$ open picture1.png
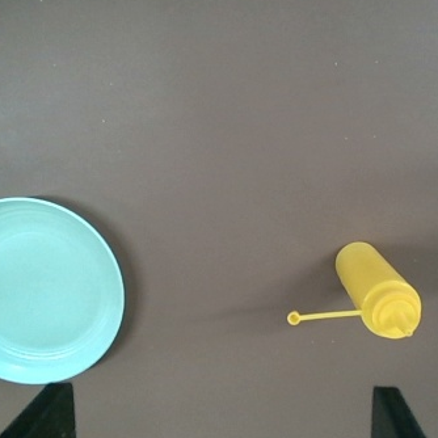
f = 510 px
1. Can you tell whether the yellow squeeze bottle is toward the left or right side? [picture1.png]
right
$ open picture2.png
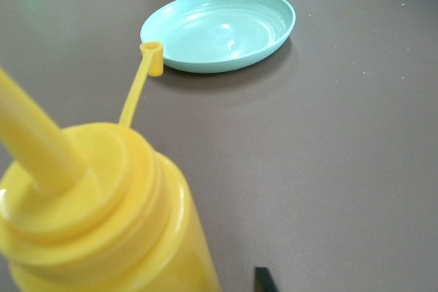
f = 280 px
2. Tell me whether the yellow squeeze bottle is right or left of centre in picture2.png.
left
